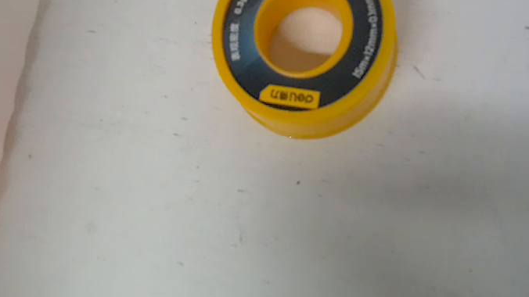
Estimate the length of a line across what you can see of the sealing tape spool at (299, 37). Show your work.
Physical span ≈ 5.4 cm
Edge pixels: (213, 37), (395, 37)
Span in pixels = 395 - 213 = 182 px
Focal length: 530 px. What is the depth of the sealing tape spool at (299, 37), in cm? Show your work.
Depth = focal length · physical span / span in pixels = 530 · 5.4 / 182 = 15.7 cm
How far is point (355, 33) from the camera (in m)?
0.151
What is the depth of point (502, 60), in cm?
15.8
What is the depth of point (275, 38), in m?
0.171
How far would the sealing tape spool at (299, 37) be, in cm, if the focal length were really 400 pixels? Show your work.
Depth = focal length · physical span / span in pixels = 400 · 5.4 / 182 = 11.9 cm
